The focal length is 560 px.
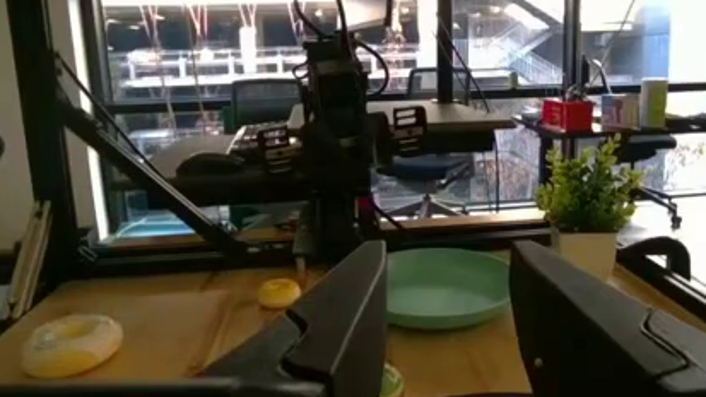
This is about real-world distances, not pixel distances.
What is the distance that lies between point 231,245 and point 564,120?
6.101ft

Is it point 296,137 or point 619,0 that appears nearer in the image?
point 296,137

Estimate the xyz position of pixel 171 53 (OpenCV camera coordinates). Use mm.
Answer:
(-1061, -856, 3327)

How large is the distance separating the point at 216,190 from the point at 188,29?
251.2 cm

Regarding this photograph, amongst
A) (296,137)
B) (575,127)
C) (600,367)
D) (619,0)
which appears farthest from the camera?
(619,0)

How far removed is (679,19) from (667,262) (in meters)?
3.322

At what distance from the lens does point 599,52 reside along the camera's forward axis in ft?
10.854

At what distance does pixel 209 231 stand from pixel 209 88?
2765 millimetres

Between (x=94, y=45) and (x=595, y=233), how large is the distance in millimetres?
3323

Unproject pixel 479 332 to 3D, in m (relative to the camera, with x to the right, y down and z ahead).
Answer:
(0.127, 0.133, 0.550)

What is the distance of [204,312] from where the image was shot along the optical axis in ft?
2.120

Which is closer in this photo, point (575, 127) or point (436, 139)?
point (436, 139)

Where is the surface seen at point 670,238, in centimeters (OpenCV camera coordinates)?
(39.8, 5.1, 66.1)

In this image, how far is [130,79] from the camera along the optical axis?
3366mm

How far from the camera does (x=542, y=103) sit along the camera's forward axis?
2372mm

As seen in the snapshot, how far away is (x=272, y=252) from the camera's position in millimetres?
783

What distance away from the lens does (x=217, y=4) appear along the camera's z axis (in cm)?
325.9

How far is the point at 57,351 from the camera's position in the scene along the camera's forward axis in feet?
1.775

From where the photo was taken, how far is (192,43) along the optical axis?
3.313 m

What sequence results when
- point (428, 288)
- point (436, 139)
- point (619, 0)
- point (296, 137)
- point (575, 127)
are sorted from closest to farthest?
point (296, 137) < point (428, 288) < point (436, 139) < point (575, 127) < point (619, 0)

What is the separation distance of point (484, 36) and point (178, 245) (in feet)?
9.502

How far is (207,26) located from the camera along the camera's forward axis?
10.798 feet
